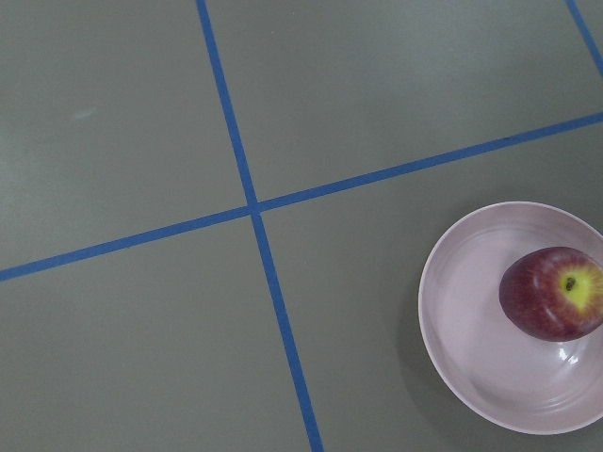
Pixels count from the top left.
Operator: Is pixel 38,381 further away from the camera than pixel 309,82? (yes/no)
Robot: no
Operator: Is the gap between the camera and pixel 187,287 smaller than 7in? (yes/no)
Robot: no
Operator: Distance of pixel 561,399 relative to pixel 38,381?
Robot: roughly 17.8in
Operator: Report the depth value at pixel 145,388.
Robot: roughly 15.0in
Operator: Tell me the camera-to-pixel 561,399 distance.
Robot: roughly 14.7in
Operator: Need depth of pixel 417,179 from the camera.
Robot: roughly 17.1in
